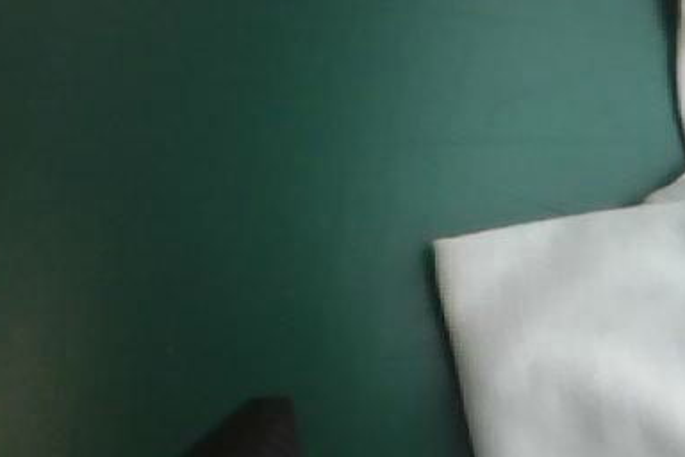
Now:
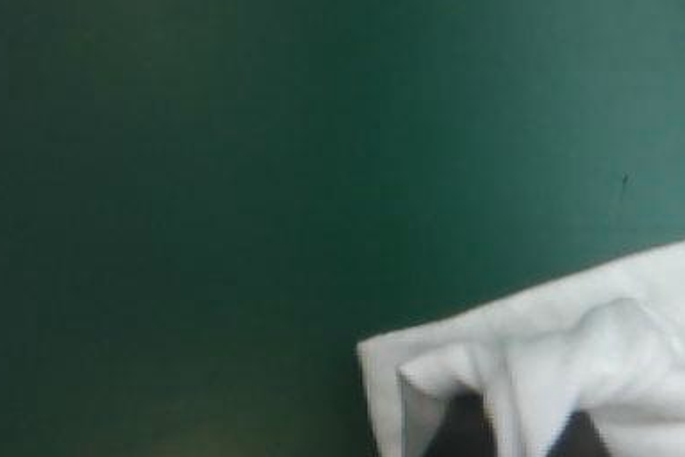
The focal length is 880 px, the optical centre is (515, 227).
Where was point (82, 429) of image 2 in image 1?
[376, 131]
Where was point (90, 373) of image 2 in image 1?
[393, 85]
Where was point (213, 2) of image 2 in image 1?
out of view
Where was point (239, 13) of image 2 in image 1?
out of view
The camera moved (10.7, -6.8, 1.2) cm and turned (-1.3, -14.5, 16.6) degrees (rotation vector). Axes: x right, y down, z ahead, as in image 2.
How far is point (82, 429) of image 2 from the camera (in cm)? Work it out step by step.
In image 1: (376, 131)
Lens distortion: small
Without the rotation = (376, 131) rotated by (1.3, 14.5, -16.6) degrees = (573, 123)
Disparity in x = 573 - 82 = 491 px
Pixels from centre = 573 - 515 = 58 px
Depth = (focal length * move right - pixels from centre * move ahead) / disparity = (880 * 10.7 - 58 * 1.2) / 491 = (9416 - 69.6) / 491 = 9346.4 / 491 = 19.0 cm
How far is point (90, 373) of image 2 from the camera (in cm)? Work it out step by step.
In image 1: (393, 85)
Lens distortion: small
Without the rotation = (393, 85) rotated by (1.3, 14.5, -16.6) degrees = (575, 74)
Disparity in x = 575 - 90 = 485 px
Pixels from centre = 575 - 515 = 60 px
Depth = (focal length * move right - pixels from centre * move ahead) / disparity = (880 * 10.7 - 60 * 1.2) / 485 = (9416 - 72) / 485 = 9344 / 485 = 19.3 cm
